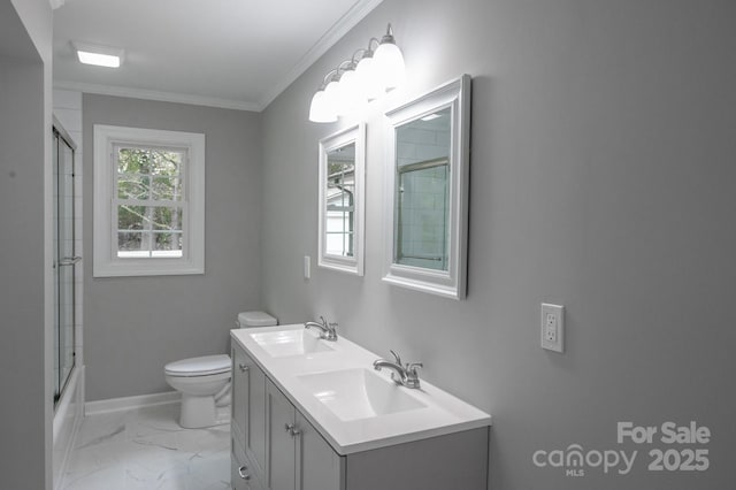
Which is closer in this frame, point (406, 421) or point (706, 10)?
point (706, 10)

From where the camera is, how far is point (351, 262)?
2.37m

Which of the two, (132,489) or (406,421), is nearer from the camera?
(406,421)

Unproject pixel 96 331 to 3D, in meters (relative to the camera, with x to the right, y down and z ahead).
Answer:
(-2.05, 0.65, 3.68)

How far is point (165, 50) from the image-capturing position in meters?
2.90

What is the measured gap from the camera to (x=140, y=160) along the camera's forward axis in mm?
3824

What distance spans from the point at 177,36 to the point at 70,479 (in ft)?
8.25

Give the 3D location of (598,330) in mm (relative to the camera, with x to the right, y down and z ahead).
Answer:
(532, 198, 1128)

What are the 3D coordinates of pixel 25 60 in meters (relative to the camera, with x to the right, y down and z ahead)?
(-1.28, -0.69, 1.83)

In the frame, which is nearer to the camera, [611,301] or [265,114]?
[611,301]

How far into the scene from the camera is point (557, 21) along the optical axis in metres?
1.25

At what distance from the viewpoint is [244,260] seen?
4.11m

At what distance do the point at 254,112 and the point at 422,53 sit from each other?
2583 mm

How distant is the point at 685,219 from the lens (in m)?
0.95

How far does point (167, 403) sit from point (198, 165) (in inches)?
75.3

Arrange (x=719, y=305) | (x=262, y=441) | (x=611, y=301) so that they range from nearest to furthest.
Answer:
(x=719, y=305) < (x=611, y=301) < (x=262, y=441)

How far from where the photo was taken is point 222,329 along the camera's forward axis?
160 inches

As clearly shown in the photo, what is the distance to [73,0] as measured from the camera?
2271mm

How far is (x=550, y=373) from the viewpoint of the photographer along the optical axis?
1.26m

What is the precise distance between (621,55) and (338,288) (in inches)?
69.5

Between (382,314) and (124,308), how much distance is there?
254 cm

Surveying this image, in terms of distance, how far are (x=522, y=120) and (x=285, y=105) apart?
7.85 feet

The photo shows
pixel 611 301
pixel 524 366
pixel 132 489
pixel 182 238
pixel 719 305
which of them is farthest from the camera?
pixel 182 238
